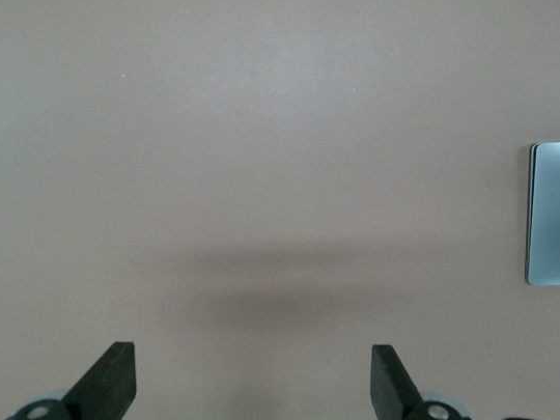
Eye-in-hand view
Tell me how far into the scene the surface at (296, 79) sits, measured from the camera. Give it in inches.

About 22.1 in.

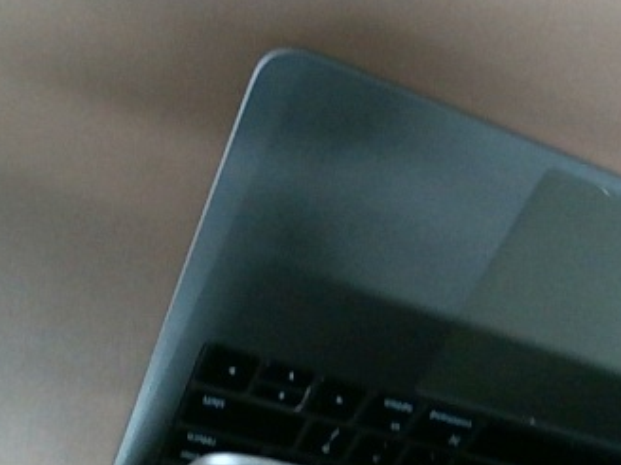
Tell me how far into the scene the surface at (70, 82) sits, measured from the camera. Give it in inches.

About 7.4 in.

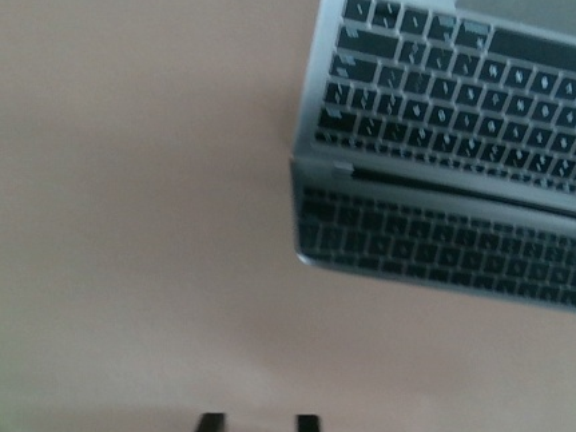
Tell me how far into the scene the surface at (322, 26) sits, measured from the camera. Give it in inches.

About 13.7 in.

